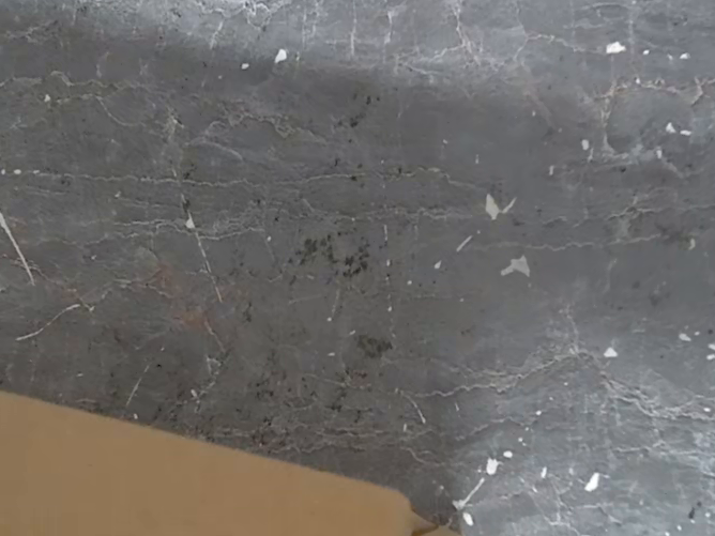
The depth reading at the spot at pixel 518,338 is 10.8 inches.
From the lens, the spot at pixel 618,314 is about 10.6 inches away.
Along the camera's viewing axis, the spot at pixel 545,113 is 11.5 inches out.
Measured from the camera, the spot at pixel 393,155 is 11.8 inches away.
